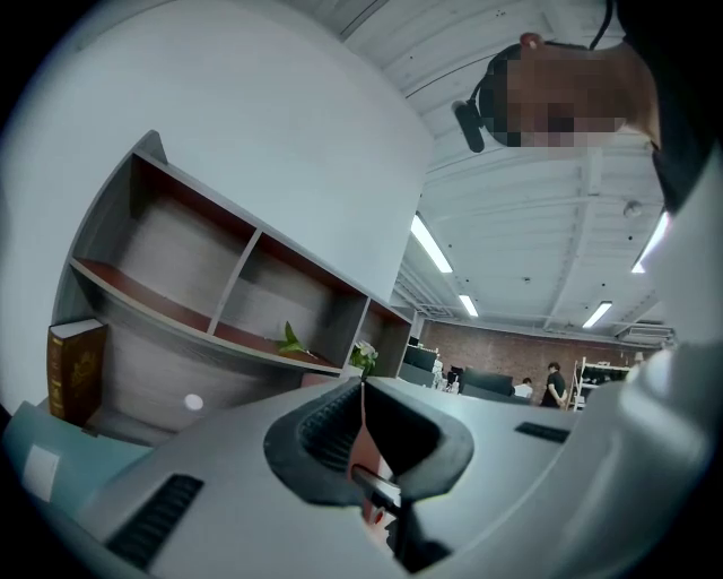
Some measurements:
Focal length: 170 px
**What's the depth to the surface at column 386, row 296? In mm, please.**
That's 733 mm.

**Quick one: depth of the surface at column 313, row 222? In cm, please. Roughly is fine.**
It's 49 cm away.

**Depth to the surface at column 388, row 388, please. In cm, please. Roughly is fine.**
Its depth is about 9 cm.

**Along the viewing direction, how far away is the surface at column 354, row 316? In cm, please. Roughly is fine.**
The depth is 47 cm.

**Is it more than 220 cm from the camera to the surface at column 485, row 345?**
yes

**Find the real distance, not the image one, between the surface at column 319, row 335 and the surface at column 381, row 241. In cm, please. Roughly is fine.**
Close to 45 cm.

